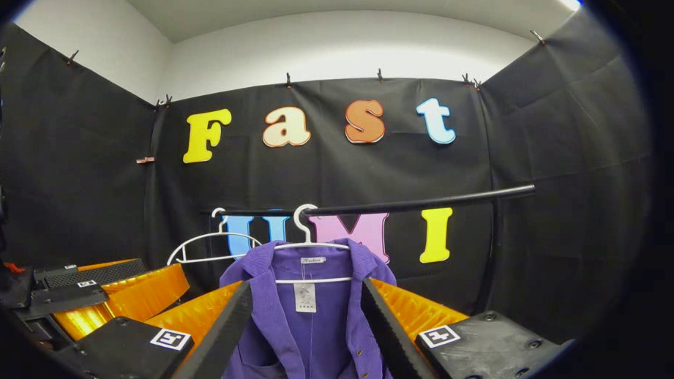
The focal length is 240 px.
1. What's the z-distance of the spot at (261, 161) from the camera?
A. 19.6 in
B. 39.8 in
B
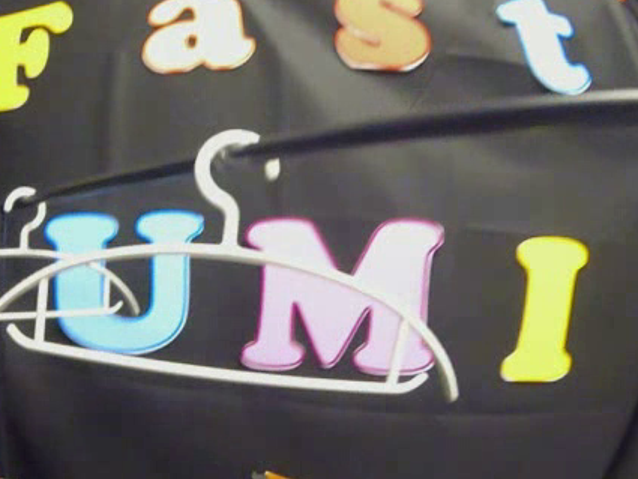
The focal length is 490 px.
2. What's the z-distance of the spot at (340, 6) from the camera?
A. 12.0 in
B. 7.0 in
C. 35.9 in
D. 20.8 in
C
